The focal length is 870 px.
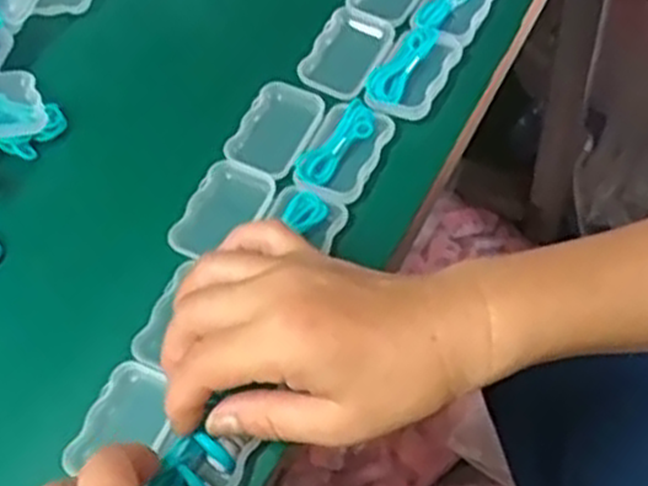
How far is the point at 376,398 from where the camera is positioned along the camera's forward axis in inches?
12.86

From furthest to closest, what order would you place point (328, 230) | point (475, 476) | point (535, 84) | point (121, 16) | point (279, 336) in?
point (535, 84) → point (475, 476) → point (121, 16) → point (328, 230) → point (279, 336)

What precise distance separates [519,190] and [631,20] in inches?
10.40

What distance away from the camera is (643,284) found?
13.23 inches

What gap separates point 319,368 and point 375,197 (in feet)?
0.469

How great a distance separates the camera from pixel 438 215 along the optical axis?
1.153 m

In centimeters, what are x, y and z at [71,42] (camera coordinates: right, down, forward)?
(-15.3, -12.2, 52.6)

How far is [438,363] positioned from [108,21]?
0.326 meters

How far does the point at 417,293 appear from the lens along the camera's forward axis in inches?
13.52

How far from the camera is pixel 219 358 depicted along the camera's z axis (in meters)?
0.328

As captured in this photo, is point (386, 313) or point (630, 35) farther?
point (630, 35)

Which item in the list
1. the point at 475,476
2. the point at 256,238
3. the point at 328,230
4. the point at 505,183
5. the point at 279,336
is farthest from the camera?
the point at 505,183

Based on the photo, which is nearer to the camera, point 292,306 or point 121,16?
point 292,306

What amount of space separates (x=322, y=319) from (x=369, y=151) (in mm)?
144

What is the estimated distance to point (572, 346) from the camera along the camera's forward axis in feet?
1.116

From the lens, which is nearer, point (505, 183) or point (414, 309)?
point (414, 309)

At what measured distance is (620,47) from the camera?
1.094 metres

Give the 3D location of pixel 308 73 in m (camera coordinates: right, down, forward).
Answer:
(-0.009, -0.094, 0.484)

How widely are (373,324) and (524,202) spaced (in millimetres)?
899

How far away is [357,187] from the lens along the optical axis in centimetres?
43.5

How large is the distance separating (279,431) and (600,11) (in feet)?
2.176

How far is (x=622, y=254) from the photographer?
34.5cm

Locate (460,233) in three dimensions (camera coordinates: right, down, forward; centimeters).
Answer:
(18.0, -1.3, 115.4)
